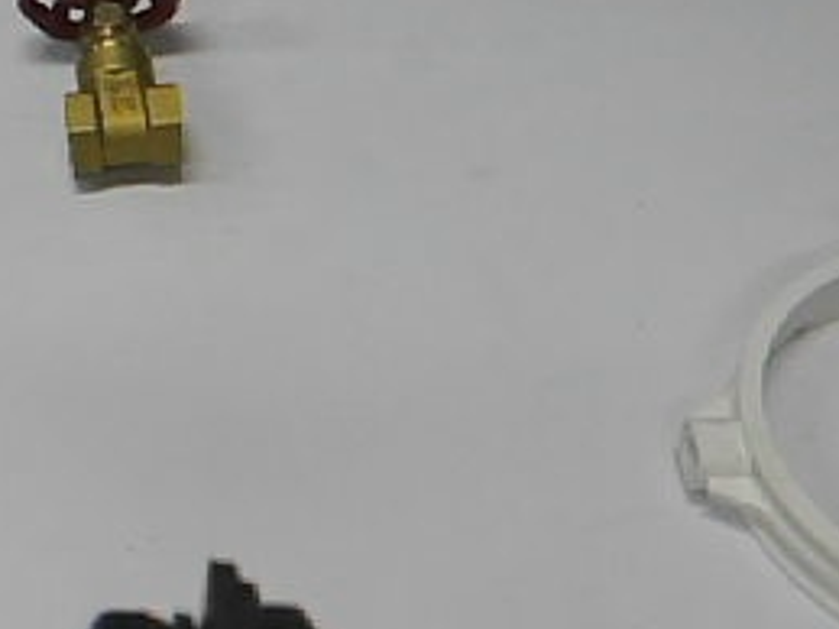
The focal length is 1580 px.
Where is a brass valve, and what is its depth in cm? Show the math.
Location: (121, 115)
Endpoints: (124, 8), (124, 179)
Apparent size = 179 - 8 = 171 px
Physical size: about 5.2 cm
Distance = focal length * physical size / apparent size = 1580 * 5.2 / 171 = 48.0 cm
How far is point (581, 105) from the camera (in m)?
0.49
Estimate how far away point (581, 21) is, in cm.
51.6
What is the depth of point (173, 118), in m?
0.46
